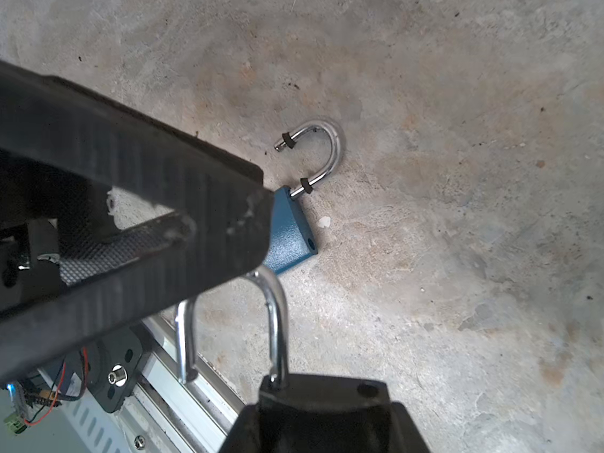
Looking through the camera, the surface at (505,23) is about 179mm away.
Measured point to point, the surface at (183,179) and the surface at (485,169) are 168mm apart.
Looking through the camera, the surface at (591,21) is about 164mm away.
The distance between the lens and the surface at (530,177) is 175mm.
